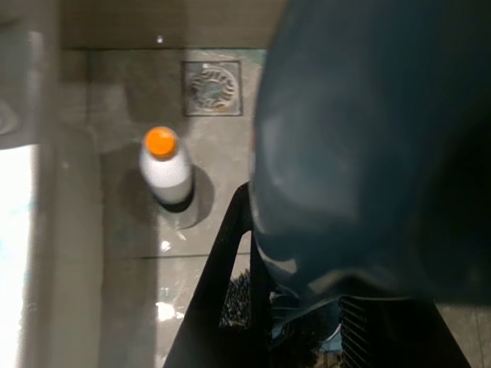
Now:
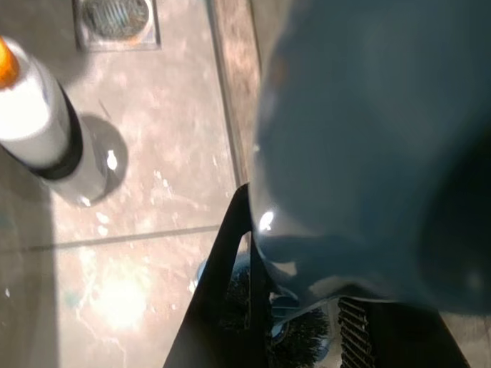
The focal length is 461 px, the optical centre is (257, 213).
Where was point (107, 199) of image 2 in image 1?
[197, 225]
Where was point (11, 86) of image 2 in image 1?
[172, 158]
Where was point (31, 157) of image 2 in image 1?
[168, 198]
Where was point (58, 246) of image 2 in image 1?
[161, 257]
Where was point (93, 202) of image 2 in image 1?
[188, 227]
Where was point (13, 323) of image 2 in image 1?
[125, 309]
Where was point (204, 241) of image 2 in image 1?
hidden
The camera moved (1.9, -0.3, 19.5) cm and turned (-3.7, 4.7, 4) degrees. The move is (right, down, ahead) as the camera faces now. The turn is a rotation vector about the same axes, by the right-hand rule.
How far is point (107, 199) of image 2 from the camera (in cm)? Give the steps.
Match in image 1: (197, 225)
Lens distortion: small
With the camera's turn undone = (197, 225) rotated by (3.7, -4.7, -4) degrees = (158, 201)
Shift in x = 158 - 107 = 51 px
Pixels from centre = 158 - 257 = -99 px
Depth = (focal length * move right - pixels from centre * move ahead) / shift = (461 * 1.9 - (-99) * 19.5) / 51 = (875.9 - (-1930.5)) / 51 = 2806.4 / 51 = 55.0 cm
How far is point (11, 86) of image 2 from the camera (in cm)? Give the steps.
Match in image 1: (172, 158)
Lens distortion: small
With the camera's turn undone = (172, 158) rotated by (3.7, -4.7, -4) degrees = (126, 134)
Shift in x = 126 - 11 = 115 px
Pixels from centre = 126 - 257 = -131 px
Depth = (focal length * move right - pixels from centre * move ahead) / shift = (461 * 1.9 - (-131) * 19.5) / 115 = (875.9 - (-2554.5)) / 115 = 3430.4 / 115 = 29.8 cm
